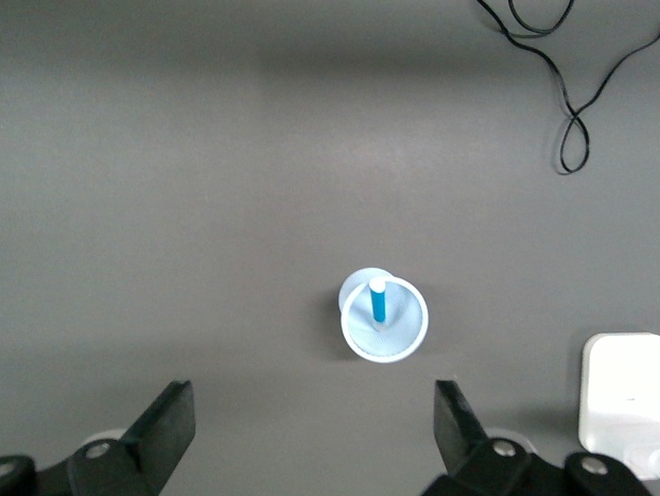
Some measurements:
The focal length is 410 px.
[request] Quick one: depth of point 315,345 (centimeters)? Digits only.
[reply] 51.7
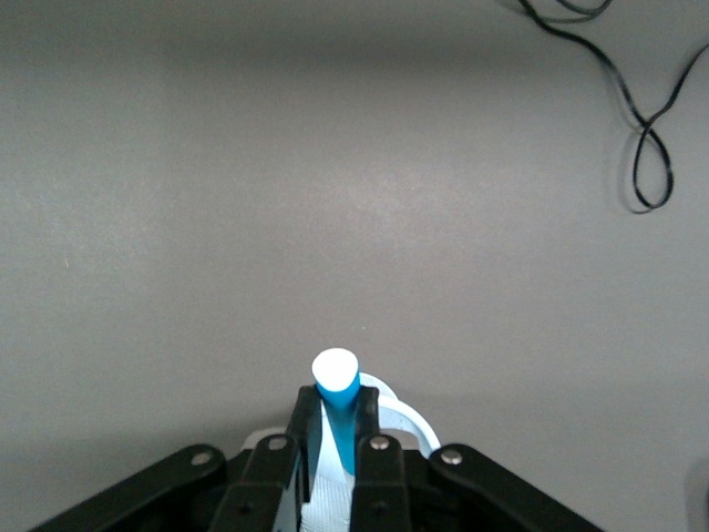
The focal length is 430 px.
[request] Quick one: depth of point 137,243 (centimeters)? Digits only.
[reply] 30.9
